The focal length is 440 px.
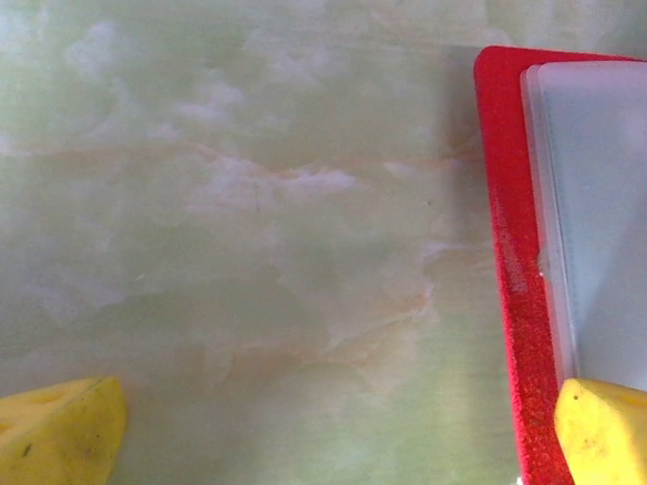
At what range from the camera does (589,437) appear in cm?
8.2

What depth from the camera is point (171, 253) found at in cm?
10.3

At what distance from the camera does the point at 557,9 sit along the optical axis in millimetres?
123

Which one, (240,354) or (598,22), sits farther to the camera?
(598,22)

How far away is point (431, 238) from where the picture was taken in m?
0.11

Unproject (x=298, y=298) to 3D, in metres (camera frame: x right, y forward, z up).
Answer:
(-0.006, 0.105, -0.013)

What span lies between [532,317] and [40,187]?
0.388 feet

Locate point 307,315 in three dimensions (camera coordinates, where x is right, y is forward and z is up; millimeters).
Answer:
(-4, 105, -17)

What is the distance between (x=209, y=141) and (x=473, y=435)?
0.10m

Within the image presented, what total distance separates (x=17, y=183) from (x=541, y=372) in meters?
0.13

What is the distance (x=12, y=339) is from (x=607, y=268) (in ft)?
0.46

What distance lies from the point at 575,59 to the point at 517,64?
1.8 cm

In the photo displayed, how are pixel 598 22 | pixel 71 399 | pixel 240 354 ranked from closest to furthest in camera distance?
pixel 71 399 → pixel 240 354 → pixel 598 22

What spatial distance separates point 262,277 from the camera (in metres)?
0.10

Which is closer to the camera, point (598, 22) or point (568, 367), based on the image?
point (568, 367)

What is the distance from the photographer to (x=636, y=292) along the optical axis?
10.5 cm

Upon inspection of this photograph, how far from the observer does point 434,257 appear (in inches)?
4.33

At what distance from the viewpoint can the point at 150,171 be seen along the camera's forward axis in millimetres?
104

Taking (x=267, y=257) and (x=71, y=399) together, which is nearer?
(x=71, y=399)

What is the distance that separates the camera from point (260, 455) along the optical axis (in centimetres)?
10.0

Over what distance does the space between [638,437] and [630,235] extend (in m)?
0.06

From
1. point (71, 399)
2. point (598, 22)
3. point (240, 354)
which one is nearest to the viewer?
point (71, 399)

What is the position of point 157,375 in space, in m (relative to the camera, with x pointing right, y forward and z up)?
(-0.037, 0.099, -0.030)
